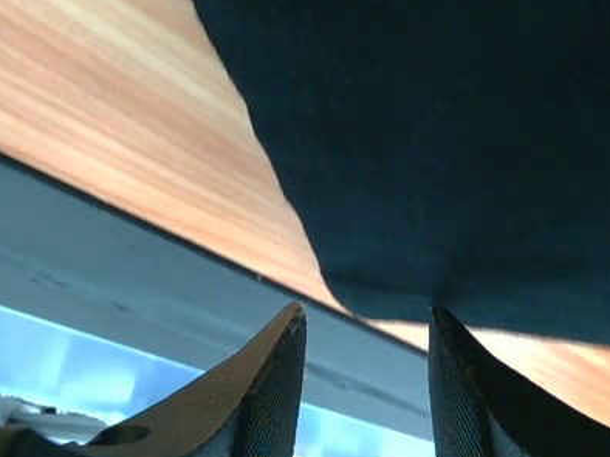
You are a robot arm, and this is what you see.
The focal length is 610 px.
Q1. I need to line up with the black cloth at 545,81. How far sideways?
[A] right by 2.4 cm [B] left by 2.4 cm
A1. A

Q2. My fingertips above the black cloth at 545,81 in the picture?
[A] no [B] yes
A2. A

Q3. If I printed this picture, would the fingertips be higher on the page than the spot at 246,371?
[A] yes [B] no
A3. A

